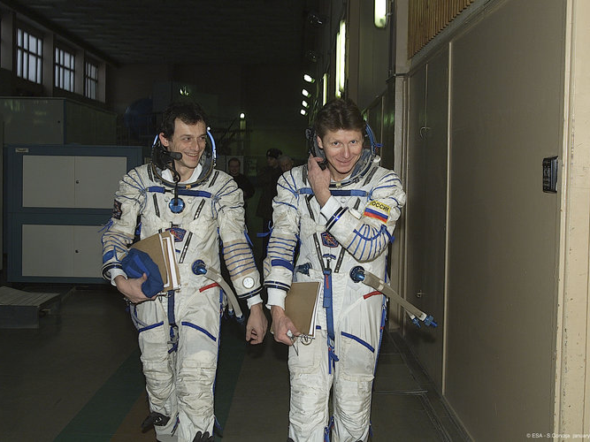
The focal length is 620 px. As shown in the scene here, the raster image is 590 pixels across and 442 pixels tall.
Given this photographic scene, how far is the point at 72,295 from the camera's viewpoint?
8.00m

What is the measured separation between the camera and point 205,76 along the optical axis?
107ft

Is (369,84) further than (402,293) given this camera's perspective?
Yes

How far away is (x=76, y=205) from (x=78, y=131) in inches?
114

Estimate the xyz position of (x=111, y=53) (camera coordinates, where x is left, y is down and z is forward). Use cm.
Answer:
(950, -870, 3214)

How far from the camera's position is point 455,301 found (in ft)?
12.7

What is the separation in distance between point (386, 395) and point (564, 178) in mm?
2696

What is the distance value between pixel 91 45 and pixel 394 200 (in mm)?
30733

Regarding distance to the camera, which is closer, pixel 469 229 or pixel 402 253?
pixel 469 229

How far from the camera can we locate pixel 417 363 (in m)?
5.13

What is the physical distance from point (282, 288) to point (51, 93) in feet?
88.3

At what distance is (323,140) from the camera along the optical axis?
9.58 feet

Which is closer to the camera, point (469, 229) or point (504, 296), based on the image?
point (504, 296)

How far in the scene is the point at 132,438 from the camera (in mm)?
3786

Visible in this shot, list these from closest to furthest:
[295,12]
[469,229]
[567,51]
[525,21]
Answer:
[567,51] → [525,21] → [469,229] → [295,12]

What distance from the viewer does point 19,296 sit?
22.3 ft

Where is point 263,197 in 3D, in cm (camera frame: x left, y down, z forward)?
(45, -33, 884)

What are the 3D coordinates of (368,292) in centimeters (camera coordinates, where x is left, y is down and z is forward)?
(-35, 34, 294)

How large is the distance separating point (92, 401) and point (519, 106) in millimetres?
3435

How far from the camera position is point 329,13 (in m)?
14.8

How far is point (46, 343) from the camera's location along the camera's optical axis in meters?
5.86

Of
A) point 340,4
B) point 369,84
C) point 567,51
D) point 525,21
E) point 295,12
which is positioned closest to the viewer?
point 567,51

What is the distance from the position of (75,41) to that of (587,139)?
1183 inches
